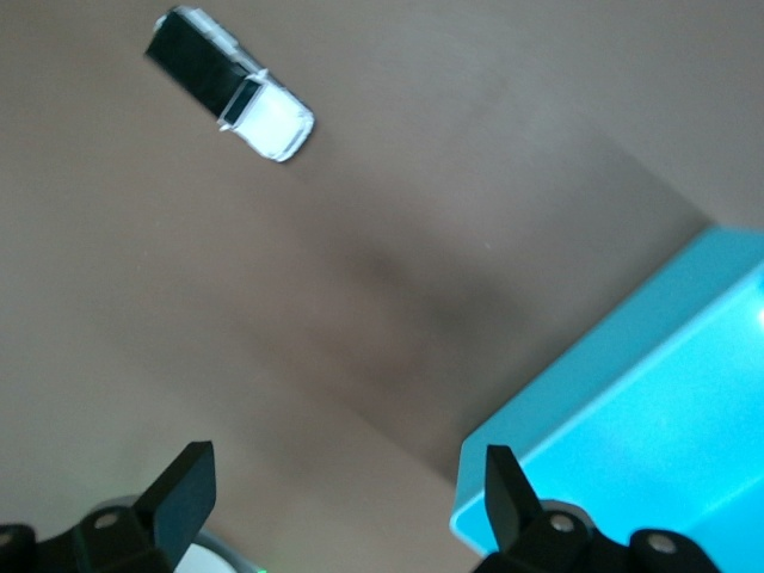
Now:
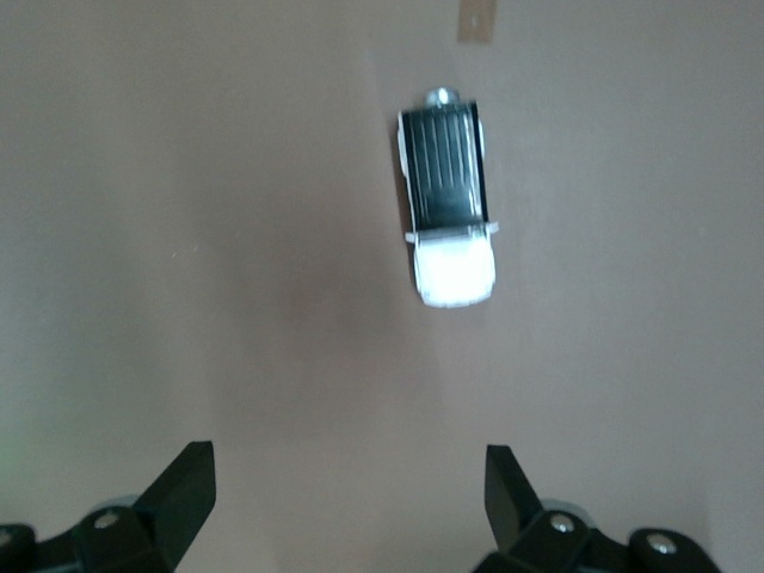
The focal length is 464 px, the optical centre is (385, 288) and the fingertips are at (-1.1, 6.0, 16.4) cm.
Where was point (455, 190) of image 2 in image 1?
[219, 71]
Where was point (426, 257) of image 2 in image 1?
[247, 131]
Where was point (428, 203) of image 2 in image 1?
[210, 91]
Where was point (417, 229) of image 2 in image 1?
[220, 114]
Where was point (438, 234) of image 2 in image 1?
[235, 108]
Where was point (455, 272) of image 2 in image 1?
[274, 123]
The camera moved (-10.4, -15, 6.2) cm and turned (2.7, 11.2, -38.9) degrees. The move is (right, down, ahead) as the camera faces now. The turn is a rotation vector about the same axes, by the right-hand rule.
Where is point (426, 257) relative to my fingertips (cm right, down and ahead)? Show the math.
Match in image 1: (247, 131)
Lens distortion: small
Without the rotation = (247, 131) rotated by (-2.7, -11.2, 38.9) degrees = (284, 63)
Shift in y = 63 - 257 = -194 px
Pixels from centre = 63 - 288 = -225 px
Depth = (focal length * move down - pixels from centre * move ahead) / shift = (464 * (-15) - (-225) * 6.2) / (-194) = (-6960 - (-1395)) / (-194) = -5565 / (-194) = 28.7 cm
Right of the camera = (x - centre x) * depth / focal length = (426 - 385) * 28.7 / 464 = 2.5 cm
Down from the camera = (y - centre y) * depth / focal length = (257 - 288) * 28.7 / 464 = -1.9 cm
From the fingertips = (right, down, depth) - fingertips = (2.5, -1.9, 28.7) - (-1.1, 6.0, 16.4) = (3.6, -7.9, 12.3) cm
If I closed now, would that point be between the fingertips? no
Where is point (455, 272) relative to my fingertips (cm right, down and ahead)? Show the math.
Match in image 1: (274, 123)
Lens distortion: small
Without the rotation = (274, 123) rotated by (-2.7, -11.2, 38.9) degrees = (311, 76)
Shift in y = 76 - 272 = -196 px
Pixels from centre = 76 - 288 = -212 px
Depth = (focal length * move down - pixels from centre * move ahead) / shift = (464 * (-15) - (-212) * 6.2) / (-196) = (-6960 - (-1314.4)) / (-196) = -5645.6 / (-196) = 28.8 cm
Right of the camera = (x - centre x) * depth / focal length = (455 - 385) * 28.8 / 464 = 4.3 cm
Down from the camera = (y - centre y) * depth / focal length = (272 - 288) * 28.8 / 464 = -1.0 cm
From the fingertips = (right, down, depth) - fingertips = (4.3, -1.0, 28.8) - (-1.1, 6.0, 16.4) = (5.4, -7.0, 12.4) cm
If I closed now, would that point be between the fingertips? no
